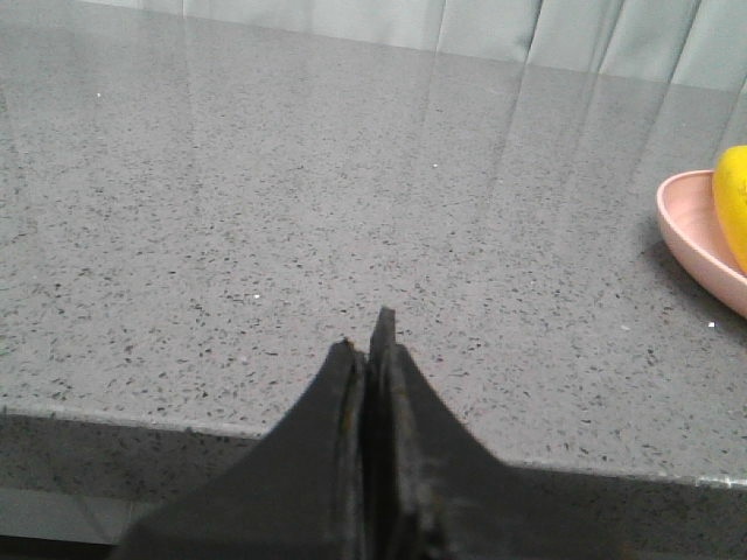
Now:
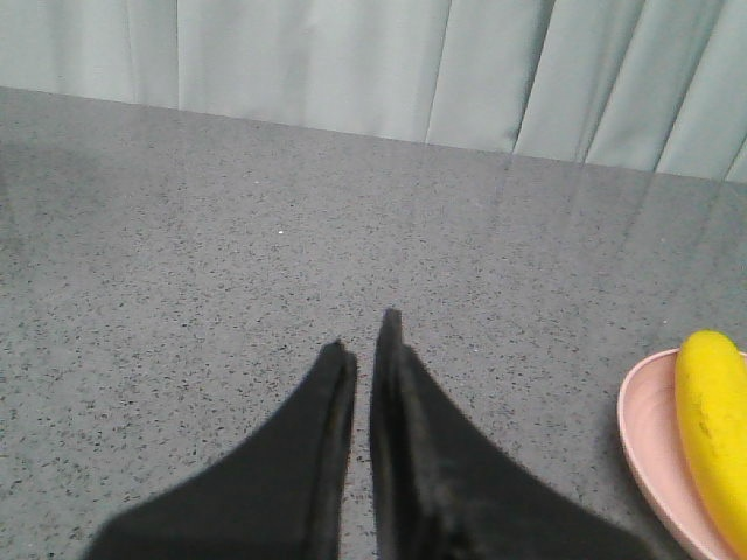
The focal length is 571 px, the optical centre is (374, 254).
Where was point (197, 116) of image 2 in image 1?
[202, 20]
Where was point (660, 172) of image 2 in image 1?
[675, 82]
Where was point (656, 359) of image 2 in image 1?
[693, 173]
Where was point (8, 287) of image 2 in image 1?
[9, 112]
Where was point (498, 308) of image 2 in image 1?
[521, 155]
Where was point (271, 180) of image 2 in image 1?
[279, 63]
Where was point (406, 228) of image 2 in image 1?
[421, 101]
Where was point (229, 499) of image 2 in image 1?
on the gripper
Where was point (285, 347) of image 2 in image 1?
[301, 166]
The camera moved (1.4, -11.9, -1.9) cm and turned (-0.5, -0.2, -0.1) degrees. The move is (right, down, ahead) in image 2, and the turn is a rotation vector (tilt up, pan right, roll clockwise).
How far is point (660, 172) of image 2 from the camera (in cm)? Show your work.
Same point in image 1: (675, 82)
Lens distortion: small
Without the rotation = (675, 82) rotated by (0.5, 0.2, 0.1) degrees = (679, 77)
Disparity in y = 77 - 172 = -95 px
Pixels from centre = 77 - 254 = -177 px
Depth = (focal length * move down - pixels from centre * move ahead) / disparity = (571 * (-11.9) - (-177) * (-1.9)) / (-95) = (-6794.9 - 336.3) / (-95) = -7131.2 / (-95) = 75.1 cm
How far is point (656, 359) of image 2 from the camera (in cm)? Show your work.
Same point in image 1: (693, 173)
Lens distortion: small
Without the rotation = (693, 173) rotated by (0.5, 0.2, 0.1) degrees = (696, 168)
Disparity in y = 168 - 359 = -191 px
Pixels from centre = 168 - 254 = -86 px
Depth = (focal length * move down - pixels from centre * move ahead) / disparity = (571 * (-11.9) - (-86) * (-1.9)) / (-191) = (-6794.9 - 163.4) / (-191) = -6958.3 / (-191) = 36.4 cm
